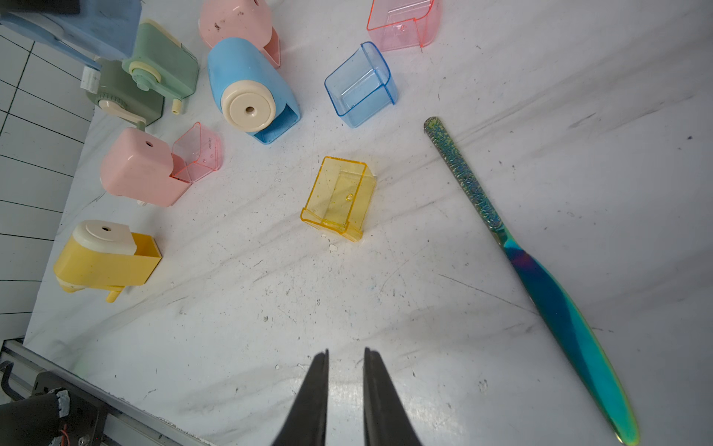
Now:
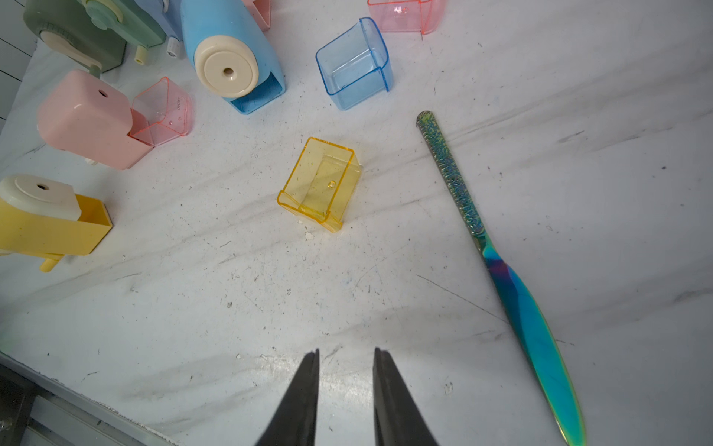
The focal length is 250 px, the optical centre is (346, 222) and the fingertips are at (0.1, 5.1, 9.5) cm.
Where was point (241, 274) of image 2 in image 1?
[274, 289]
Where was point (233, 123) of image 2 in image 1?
[257, 154]
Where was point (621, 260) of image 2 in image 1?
[654, 238]
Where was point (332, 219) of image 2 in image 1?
[352, 229]
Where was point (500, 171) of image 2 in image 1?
[512, 163]
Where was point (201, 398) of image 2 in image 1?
[247, 408]
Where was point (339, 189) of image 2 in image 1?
[356, 201]
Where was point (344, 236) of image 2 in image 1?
[365, 244]
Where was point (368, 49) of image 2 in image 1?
[372, 69]
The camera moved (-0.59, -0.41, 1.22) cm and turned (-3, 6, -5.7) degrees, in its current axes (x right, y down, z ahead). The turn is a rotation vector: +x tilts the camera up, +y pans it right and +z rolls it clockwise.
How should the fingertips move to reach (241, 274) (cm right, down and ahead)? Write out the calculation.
Same point in image 1: (274, 289)
Lens distortion: small
Corrected for the turn = (274, 289) rotated by (3, -6, 5.7) degrees = (240, 268)
Shift in y = 268 - 274 = -6 px, too small to triangulate
Depth by eye ≈ 23.3 cm
Right of the camera ≈ -9.7 cm
Down from the camera ≈ 4.5 cm
Offset = (right, down, depth) - fingertips = (-9.7, 4.5, 23.3) - (0.1, 5.1, 9.5) = (-9.8, -0.6, 13.8) cm
Would the fingertips close on that exact spot? no
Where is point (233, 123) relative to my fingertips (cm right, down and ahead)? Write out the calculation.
Same point in image 1: (257, 154)
Lens distortion: small
Corrected for the turn = (257, 154) rotated by (3, -6, 5.7) degrees = (233, 126)
Shift in y = 126 - 123 = 3 px, too small to triangulate
Depth by eye ≈ 27.4 cm
Right of the camera ≈ -12.4 cm
Down from the camera ≈ -10.1 cm
Offset = (right, down, depth) - fingertips = (-12.4, -10.1, 27.4) - (0.1, 5.1, 9.5) = (-12.5, -15.2, 17.9) cm
Would the fingertips close on that exact spot? no
